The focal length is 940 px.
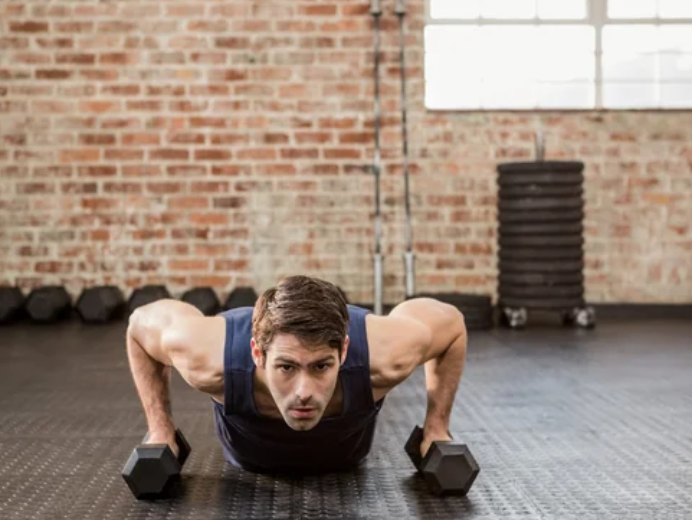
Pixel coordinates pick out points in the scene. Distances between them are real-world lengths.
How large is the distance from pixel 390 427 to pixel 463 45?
3.32 metres

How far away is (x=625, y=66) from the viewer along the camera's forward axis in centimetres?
557

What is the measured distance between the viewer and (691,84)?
559cm

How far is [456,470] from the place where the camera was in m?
2.02

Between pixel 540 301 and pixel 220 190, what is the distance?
193cm

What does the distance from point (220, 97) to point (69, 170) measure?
98 centimetres

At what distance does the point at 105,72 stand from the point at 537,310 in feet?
9.19

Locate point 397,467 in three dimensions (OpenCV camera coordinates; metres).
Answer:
(0.12, 0.50, 2.28)

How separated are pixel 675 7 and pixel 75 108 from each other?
3556 millimetres

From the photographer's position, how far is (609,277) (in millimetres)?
5570

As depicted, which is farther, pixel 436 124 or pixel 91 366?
pixel 436 124

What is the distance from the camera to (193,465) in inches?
90.3

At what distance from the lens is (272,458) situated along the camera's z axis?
2.17 metres

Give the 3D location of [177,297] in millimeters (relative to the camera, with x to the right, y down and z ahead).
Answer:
(-980, 218, 5456)

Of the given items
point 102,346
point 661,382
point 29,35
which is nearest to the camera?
point 661,382

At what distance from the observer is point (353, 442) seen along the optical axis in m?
2.17

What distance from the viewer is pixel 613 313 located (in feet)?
18.2

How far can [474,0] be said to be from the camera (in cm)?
551

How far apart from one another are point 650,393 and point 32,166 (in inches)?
147

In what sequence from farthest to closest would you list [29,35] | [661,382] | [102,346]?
[29,35]
[102,346]
[661,382]

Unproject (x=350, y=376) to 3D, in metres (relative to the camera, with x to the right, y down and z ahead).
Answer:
(0.01, 0.24, 1.93)

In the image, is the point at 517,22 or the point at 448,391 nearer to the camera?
the point at 448,391

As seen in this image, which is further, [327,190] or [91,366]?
[327,190]
